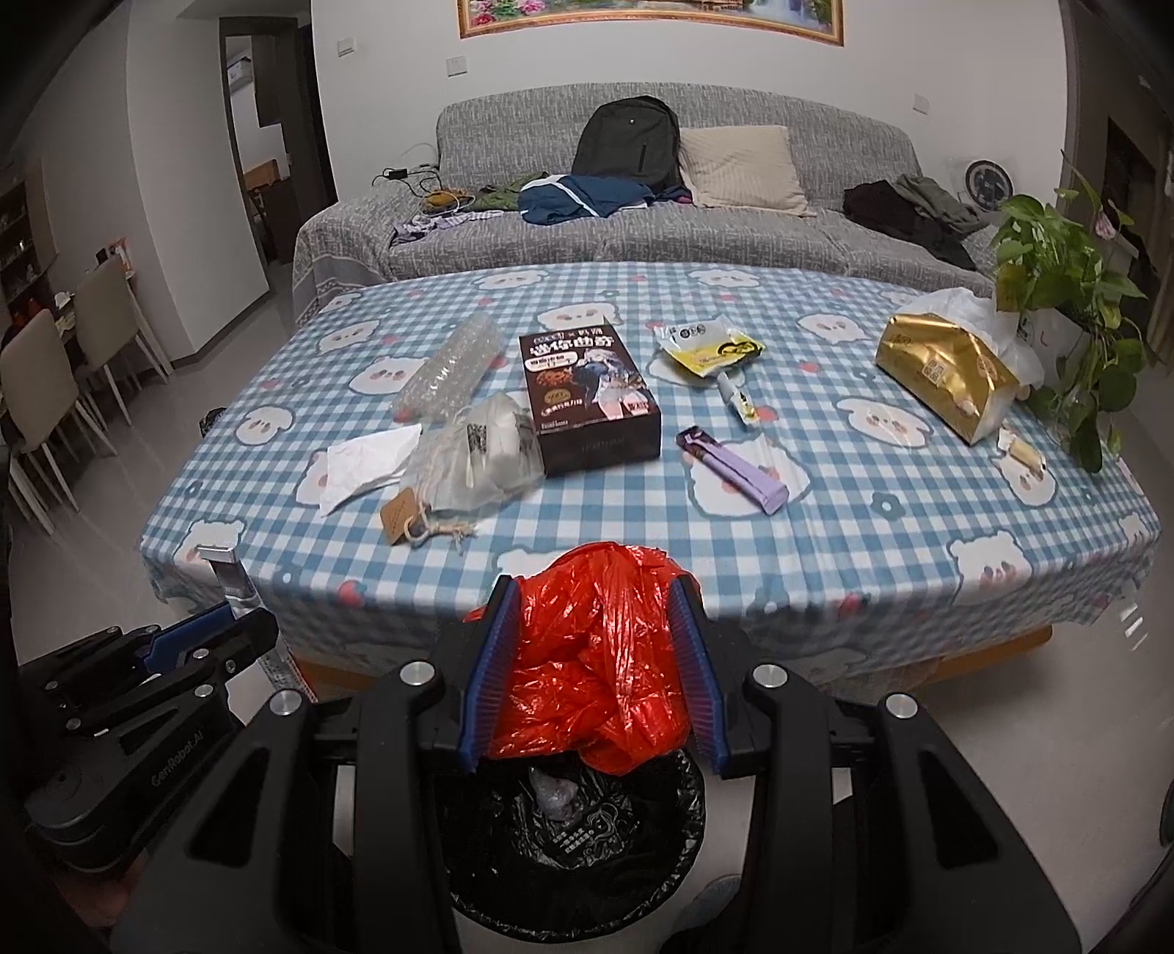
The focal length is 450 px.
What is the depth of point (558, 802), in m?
0.486
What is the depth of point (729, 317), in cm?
52.2
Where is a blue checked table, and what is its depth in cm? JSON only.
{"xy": [843, 528], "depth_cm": 29.2}
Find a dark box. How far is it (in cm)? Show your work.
Location: (591, 396)
Endpoints: (531, 408), (647, 388)
Size in pixels = sqrt((647 - 531)^2 + (408 - 388)^2) = 118 px
True size ≈ 8.9 cm
Depth = focal length * true size / size in pixels = 450 * 8.9 / 118 = 33.9 cm
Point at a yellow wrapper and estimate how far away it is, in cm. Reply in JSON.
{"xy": [707, 353], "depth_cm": 44.2}
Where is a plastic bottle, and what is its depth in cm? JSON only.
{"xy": [455, 366], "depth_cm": 40.0}
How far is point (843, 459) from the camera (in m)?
0.342
